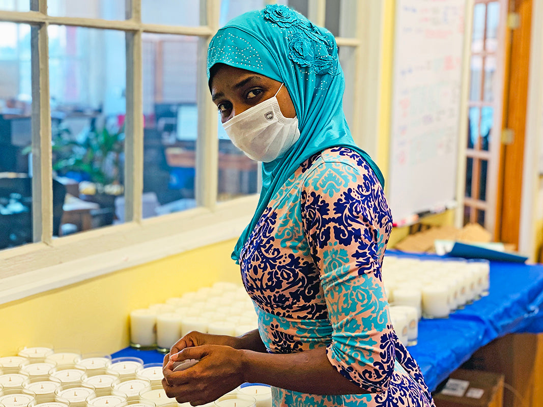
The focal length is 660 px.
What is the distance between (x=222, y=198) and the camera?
473 cm

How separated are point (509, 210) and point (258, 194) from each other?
299cm

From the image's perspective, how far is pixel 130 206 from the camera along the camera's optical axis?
2.12 meters

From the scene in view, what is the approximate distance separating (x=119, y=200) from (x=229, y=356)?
470 centimetres

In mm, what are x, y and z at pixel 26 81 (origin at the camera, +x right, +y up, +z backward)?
(-2879, 1431, -7699)

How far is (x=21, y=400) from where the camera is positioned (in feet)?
4.54

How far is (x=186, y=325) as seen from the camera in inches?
74.5

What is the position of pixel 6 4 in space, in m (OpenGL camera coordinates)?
(-2.71, 2.04, -6.71)

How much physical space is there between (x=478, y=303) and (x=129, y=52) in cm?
158

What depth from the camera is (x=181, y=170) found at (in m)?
6.51

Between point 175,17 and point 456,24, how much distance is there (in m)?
5.06

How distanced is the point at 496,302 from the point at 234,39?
1844 millimetres

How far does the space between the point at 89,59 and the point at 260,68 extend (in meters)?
8.24

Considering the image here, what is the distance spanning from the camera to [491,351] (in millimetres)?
2748

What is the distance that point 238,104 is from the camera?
3.58 ft

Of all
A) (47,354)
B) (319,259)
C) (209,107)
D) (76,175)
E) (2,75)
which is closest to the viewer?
(319,259)

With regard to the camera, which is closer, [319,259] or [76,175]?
[319,259]

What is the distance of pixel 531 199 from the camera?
4.97 metres

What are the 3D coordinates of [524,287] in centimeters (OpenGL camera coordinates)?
(103, -34, -271)

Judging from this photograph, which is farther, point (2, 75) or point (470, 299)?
point (2, 75)

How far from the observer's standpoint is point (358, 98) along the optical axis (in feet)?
10.4

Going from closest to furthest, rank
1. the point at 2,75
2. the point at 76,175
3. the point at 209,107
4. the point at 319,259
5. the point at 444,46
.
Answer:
the point at 319,259 → the point at 209,107 → the point at 444,46 → the point at 76,175 → the point at 2,75

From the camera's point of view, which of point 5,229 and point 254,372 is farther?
point 5,229
